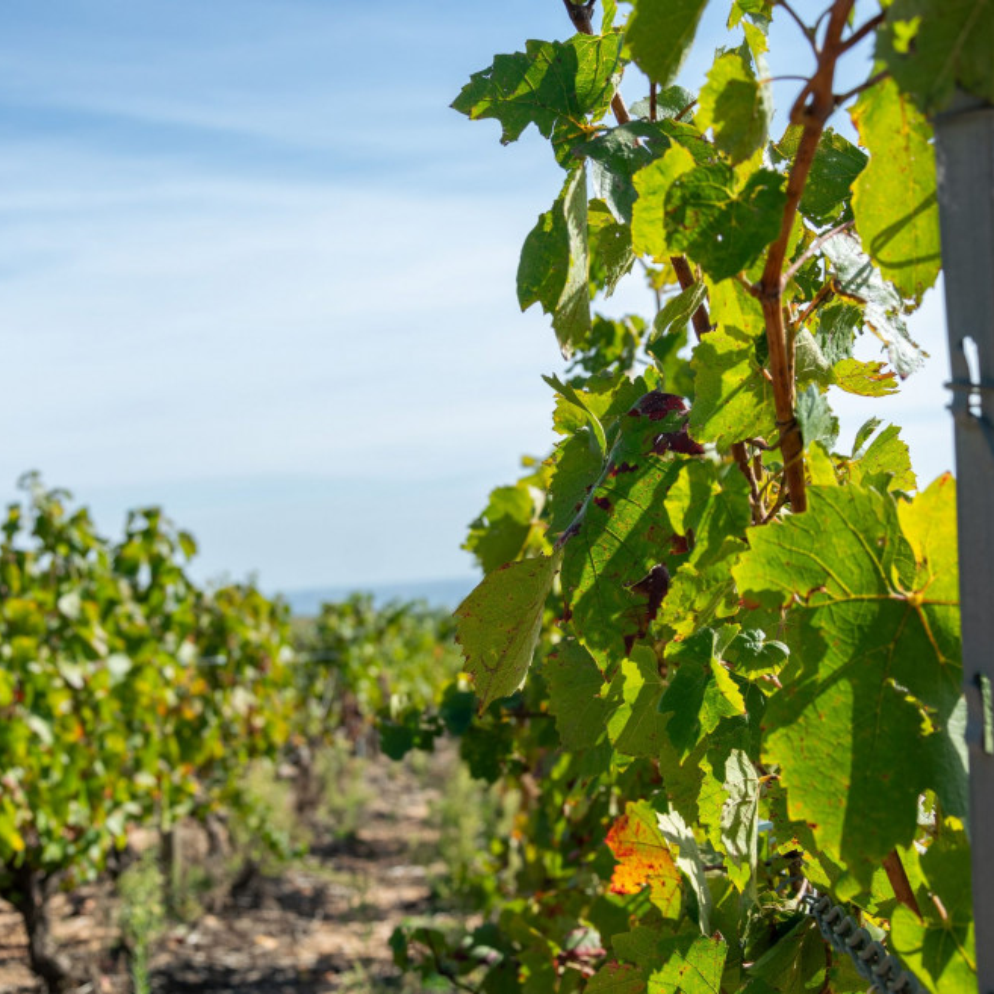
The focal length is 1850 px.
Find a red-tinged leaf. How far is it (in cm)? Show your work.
Location: (643, 860)
Edge pixels: (625, 811), (669, 916)
Span in pixels = sqrt((669 - 625)**2 + (916 - 811)**2) = 114 px
True span ~ 6.2 cm
Distance = focal length * true span / span in pixels = 1850 * 6.2 / 114 = 100.6 cm
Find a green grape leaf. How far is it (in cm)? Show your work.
Location: (863, 663)
Edge pixels: (860, 487), (863, 881)
Span in pixels = sqrt((863 - 860)**2 + (881 - 487)**2) = 394 px
True span ~ 16.2 cm
Distance = focal length * true span / span in pixels = 1850 * 16.2 / 394 = 76.1 cm
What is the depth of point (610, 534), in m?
0.881
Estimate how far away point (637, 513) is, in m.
0.878
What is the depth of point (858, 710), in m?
0.757
